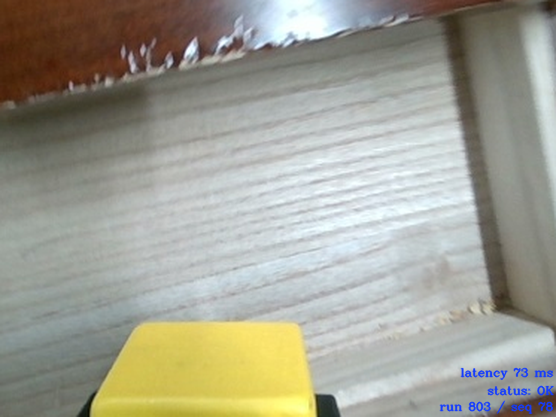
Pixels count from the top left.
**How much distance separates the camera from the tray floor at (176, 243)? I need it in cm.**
Maybe 27.0cm.

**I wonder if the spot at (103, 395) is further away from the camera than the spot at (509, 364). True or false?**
false

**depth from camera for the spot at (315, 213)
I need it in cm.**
Roughly 28.0cm from the viewpoint.

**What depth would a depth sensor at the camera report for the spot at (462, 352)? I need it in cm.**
Approximately 26.1cm.

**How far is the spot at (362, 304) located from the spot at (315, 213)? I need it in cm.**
It comes to 5.1cm.

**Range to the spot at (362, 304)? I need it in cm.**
That's 28.7cm.

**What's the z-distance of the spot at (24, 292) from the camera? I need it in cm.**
It's roughly 26.1cm from the lens.

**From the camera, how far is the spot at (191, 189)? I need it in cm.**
27.0cm.

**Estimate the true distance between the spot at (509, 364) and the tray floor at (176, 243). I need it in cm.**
roughly 15.9cm

